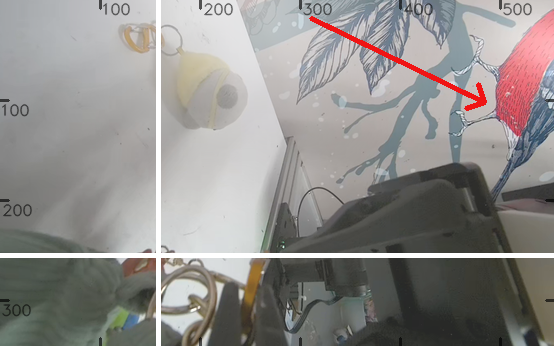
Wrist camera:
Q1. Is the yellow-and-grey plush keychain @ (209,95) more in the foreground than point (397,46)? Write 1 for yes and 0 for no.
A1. 1

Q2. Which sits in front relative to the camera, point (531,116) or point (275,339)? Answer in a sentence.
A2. Point (275,339) is the nearer one.

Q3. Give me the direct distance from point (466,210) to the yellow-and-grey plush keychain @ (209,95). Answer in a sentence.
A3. They're about 20.8 centimeters apart.

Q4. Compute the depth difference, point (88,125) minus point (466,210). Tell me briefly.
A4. Roughly 3.7 centimeters farther from the camera.

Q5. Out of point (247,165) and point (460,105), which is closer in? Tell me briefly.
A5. Closer: point (247,165)

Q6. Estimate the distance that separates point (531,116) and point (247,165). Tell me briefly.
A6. roughly 58.4 centimeters

